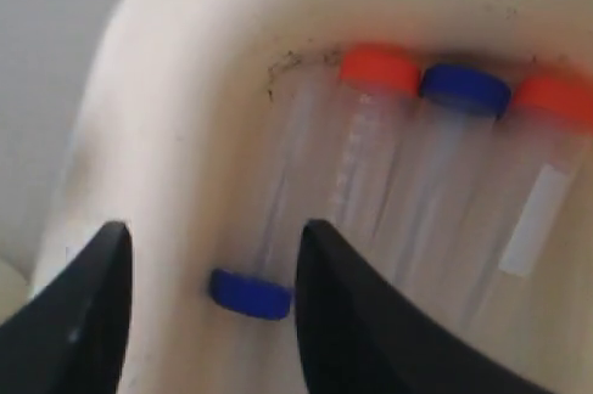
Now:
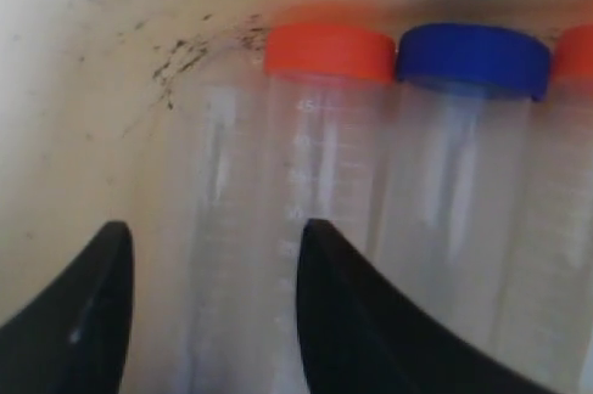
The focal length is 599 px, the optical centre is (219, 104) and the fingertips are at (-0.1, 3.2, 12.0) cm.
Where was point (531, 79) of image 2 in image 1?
[497, 106]
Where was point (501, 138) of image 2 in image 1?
[474, 139]
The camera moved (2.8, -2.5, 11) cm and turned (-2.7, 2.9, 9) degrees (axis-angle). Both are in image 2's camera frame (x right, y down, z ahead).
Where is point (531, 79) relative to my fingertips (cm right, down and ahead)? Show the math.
In image 1: (497, 106)
Lens distortion: small
With the camera's turn undone = (497, 106) rotated by (2.7, -2.9, -9) degrees = (457, 38)
Disparity in x = 457 - 531 = -74 px
Pixels from centre = 457 - 219 = 238 px
Depth = (focal length * move right - pixels from centre * move ahead) / disparity = (599 * 2.8 - 238 * 11) / (-74) = (1677.2 - 2618) / (-74) = -940.8 / (-74) = 12.7 cm
Right of the camera = (x - centre x) * depth / focal length = (531 - 219) * 12.7 / 599 = 6.6 cm
Down from the camera = (y - centre y) * depth / focal length = (79 - 104) * 12.7 / 599 = -0.5 cm
Offset = (right, down, depth) - fingertips = (6.6, -0.5, 12.7) - (-0.1, 3.2, 12.0) = (6.7, -3.7, 0.7) cm
If I closed now, would that point be between the fingertips? no
